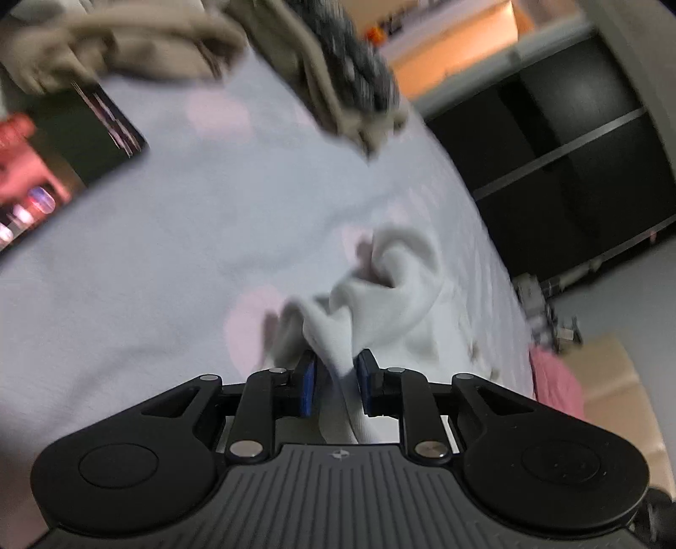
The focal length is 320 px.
Q: How far away does point (139, 217) sit from the point where this was shot, in centimetres?
A: 12.5 centimeters.
Q: Looking at this photo, what's the depth of point (108, 260), in centimetres?
A: 10.6 centimeters.
Q: With point (246, 388) as zero, what's the depth of point (338, 156), in centimetres?
A: 23.6 centimeters.
